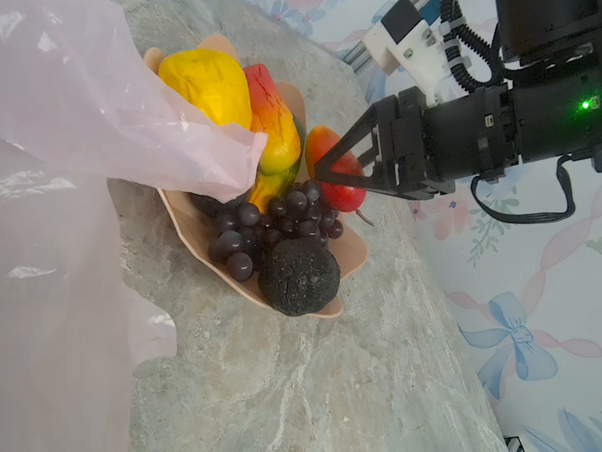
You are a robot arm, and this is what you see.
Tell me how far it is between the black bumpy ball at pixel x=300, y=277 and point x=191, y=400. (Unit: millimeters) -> 116mm
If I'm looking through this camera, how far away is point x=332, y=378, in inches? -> 15.6in
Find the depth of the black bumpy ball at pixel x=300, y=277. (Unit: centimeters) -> 28.1cm
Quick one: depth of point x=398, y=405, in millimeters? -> 461mm
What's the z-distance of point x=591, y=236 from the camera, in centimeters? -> 62.3cm
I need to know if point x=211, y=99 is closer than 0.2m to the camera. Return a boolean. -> false
